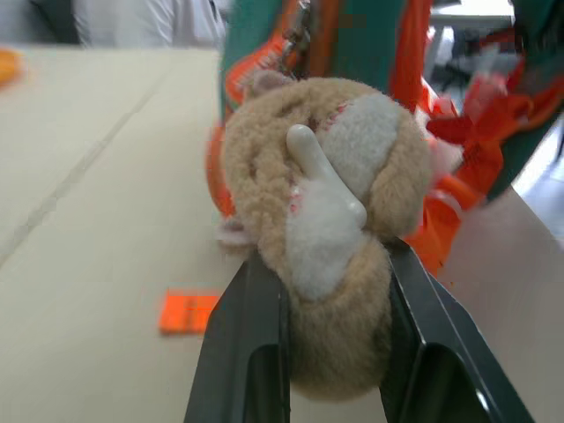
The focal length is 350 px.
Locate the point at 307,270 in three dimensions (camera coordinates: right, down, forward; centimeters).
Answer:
(0.5, 1.1, 6.5)

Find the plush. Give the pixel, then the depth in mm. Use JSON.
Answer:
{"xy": [327, 193], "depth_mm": 74}

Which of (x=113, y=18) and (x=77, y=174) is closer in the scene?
(x=77, y=174)

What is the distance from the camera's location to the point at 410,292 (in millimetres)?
61

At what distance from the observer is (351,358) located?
6.2 centimetres

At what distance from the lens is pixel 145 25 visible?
33.93 inches

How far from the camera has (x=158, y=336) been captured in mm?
195

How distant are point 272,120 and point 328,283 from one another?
0.041 meters

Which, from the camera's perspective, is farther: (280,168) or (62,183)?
(62,183)

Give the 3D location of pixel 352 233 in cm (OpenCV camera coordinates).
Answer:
(1.4, 0.4, 7.0)

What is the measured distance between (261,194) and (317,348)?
3.3 cm

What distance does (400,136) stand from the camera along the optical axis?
78 millimetres

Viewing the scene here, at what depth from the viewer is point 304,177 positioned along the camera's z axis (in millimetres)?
78

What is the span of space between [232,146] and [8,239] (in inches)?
9.87

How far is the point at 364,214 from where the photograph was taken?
73mm

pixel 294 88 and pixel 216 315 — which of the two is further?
pixel 294 88

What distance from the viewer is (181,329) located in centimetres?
19.8

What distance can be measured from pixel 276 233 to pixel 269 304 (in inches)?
0.65

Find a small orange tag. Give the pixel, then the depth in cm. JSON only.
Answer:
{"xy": [186, 312], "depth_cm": 20.6}
